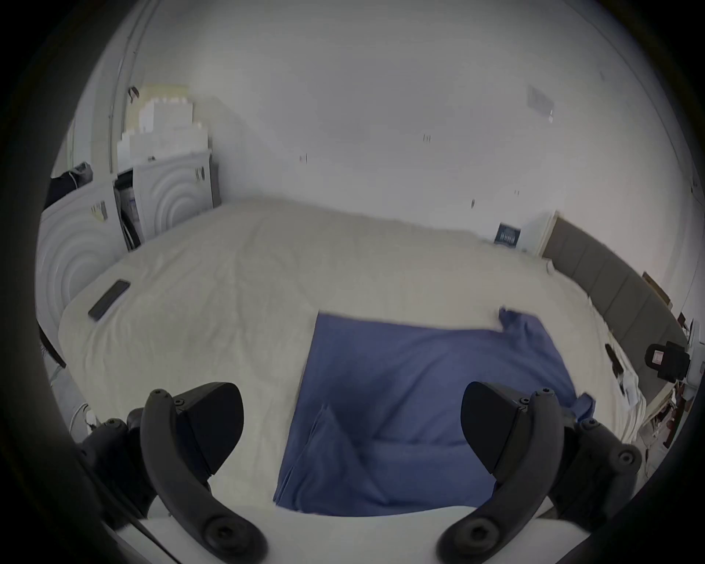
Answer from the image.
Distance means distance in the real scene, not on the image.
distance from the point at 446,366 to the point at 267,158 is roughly 132.6 cm
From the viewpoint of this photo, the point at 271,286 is 46.7 cm away.
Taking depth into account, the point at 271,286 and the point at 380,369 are 30.8 cm apart.
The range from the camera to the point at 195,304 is 37.8 cm.
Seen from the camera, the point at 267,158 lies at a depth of 103.6 cm.
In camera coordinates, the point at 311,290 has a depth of 47.4 cm.
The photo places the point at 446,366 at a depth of 34.4 cm.
